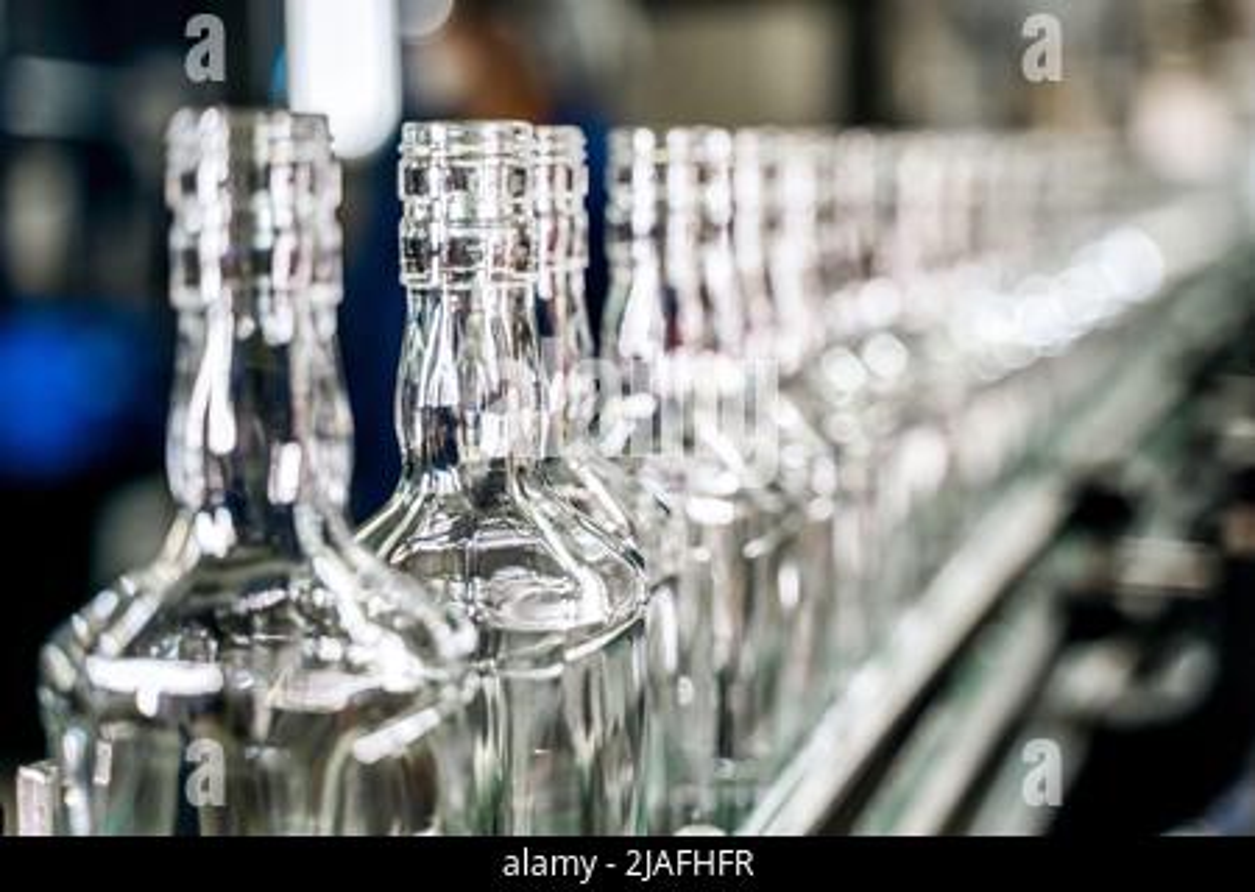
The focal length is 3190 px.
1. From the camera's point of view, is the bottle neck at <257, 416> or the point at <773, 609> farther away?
The farther one is the point at <773, 609>.
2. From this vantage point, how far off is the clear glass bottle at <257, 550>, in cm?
It's roughly 62.8 cm from the lens.
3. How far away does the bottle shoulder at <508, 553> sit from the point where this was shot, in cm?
Estimated at 66.4 cm.
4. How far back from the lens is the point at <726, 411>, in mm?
862 mm.
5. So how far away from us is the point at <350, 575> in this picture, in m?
0.631 m.
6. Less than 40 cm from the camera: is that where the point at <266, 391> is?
No.
